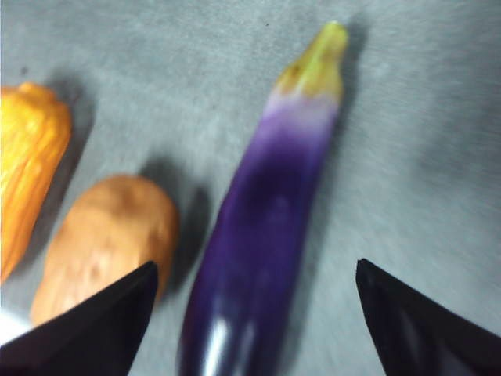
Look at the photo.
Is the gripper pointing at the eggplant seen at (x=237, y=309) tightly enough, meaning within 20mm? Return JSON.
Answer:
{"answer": false}
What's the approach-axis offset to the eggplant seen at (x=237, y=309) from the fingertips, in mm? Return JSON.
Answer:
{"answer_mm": 15}
